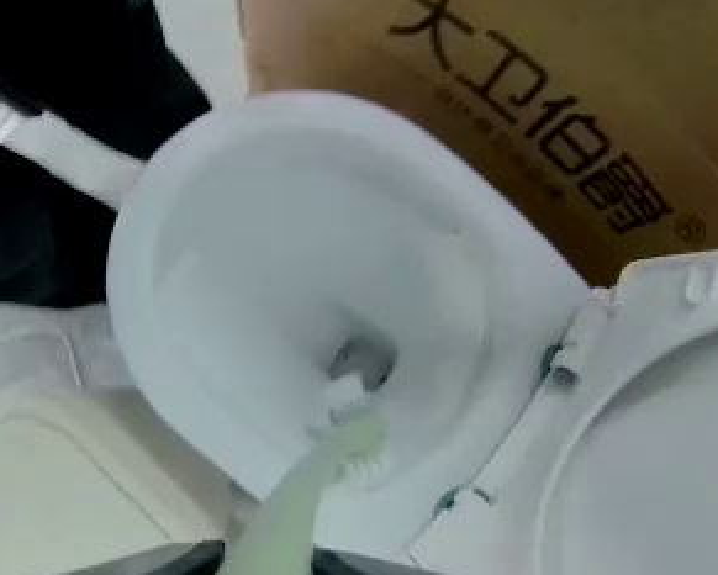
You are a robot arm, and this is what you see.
(1) What's the depth of the spot at pixel (561, 460) in this frame? Answer in m. Round it.
Solution: Approximately 0.24m
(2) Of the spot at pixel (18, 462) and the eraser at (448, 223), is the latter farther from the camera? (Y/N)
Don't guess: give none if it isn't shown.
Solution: none
(3) Point to the toilet bowl, then give the depth in m. Don't guess: give none if it isn't shown.
Solution: (223, 285), 0.38m
(4) what's the real distance the spot at pixel (206, 208) to the spot at pixel (593, 489)
Answer in m. Round it.
Solution: Approximately 0.39m
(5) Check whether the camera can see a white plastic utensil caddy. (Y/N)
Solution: N
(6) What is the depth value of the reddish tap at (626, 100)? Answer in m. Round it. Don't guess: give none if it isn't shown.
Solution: none
